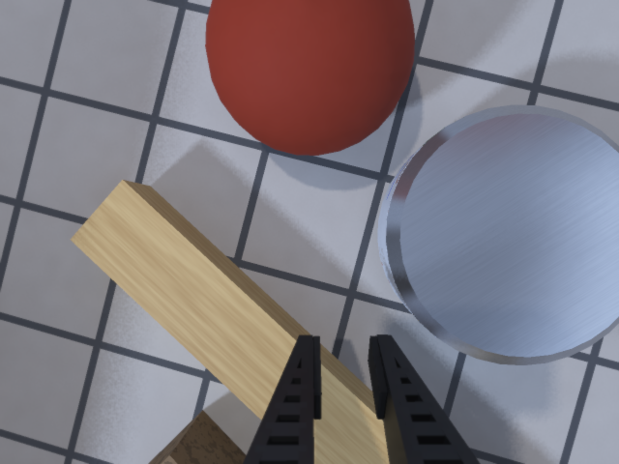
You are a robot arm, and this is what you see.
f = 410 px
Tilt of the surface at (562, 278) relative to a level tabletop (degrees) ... 0
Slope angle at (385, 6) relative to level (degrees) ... 37
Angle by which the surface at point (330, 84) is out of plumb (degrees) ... 53
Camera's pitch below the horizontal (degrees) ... 86
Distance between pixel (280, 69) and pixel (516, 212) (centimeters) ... 8
